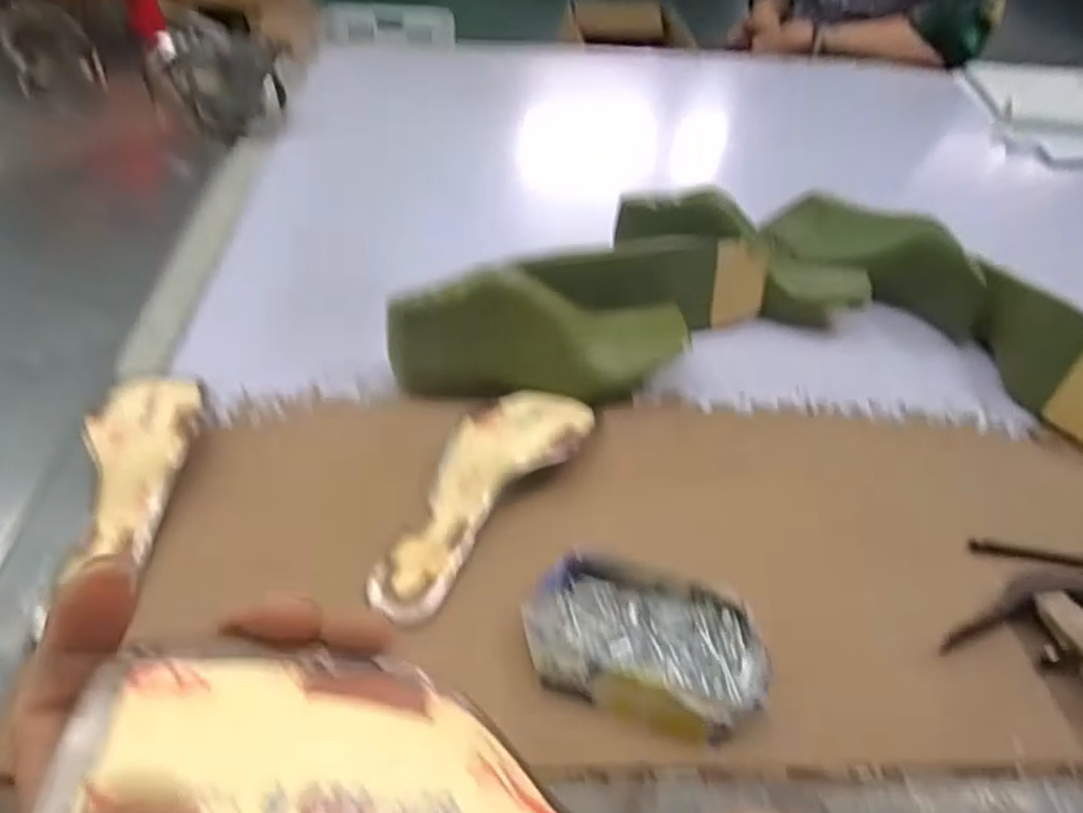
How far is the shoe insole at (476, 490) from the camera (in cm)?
50.2
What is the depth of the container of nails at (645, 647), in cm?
42.5
